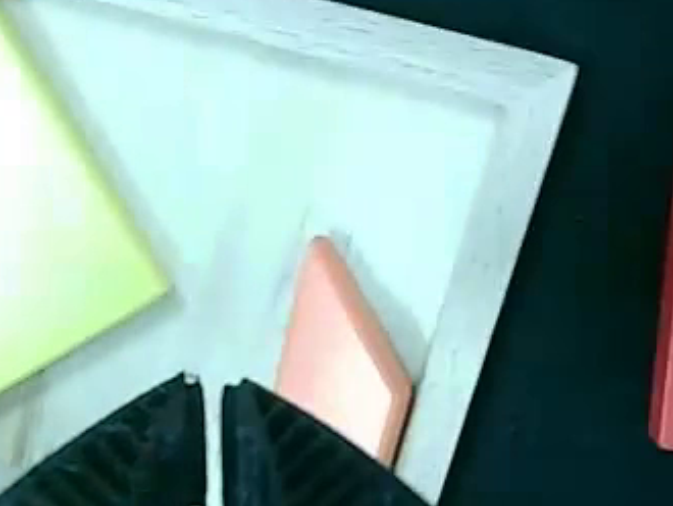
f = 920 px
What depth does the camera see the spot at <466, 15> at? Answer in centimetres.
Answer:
Approx. 17.1 cm.
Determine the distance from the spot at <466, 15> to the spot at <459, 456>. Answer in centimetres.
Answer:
Approx. 8.6 cm.
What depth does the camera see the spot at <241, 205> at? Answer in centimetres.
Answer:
Approx. 18.2 cm.
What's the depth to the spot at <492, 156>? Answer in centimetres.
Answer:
Approx. 17.5 cm.
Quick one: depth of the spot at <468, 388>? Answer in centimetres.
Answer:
Approx. 18.4 cm.
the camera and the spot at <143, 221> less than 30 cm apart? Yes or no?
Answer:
Yes.
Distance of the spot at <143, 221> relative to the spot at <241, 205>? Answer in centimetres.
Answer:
Approx. 2.0 cm.
